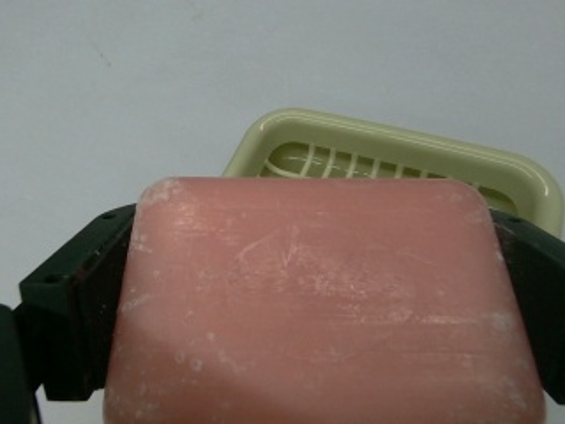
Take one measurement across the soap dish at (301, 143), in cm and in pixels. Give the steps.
Actual span ≈ 12.2 cm
Edge pixels: (244, 139), (563, 195)
Apparent span = √((563 − 244)² + (195 − 139)²) = 324 px
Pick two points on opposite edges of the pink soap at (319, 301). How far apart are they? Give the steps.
Actual span ≈ 6.9 cm
Edge pixels: (120, 301), (514, 301)
Apparent span = 514 − 120 = 394 px
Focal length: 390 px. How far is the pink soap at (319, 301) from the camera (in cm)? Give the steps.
Depth = focal length × actual span / apparent span = 390 × 6.9 / 394 = 6.8 cm
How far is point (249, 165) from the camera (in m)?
0.17
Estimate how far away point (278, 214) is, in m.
0.07
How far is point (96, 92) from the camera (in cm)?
25.0
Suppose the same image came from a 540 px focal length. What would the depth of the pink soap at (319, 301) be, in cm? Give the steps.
Depth = focal length × actual span / apparent span = 540 × 6.9 / 394 = 9.5 cm
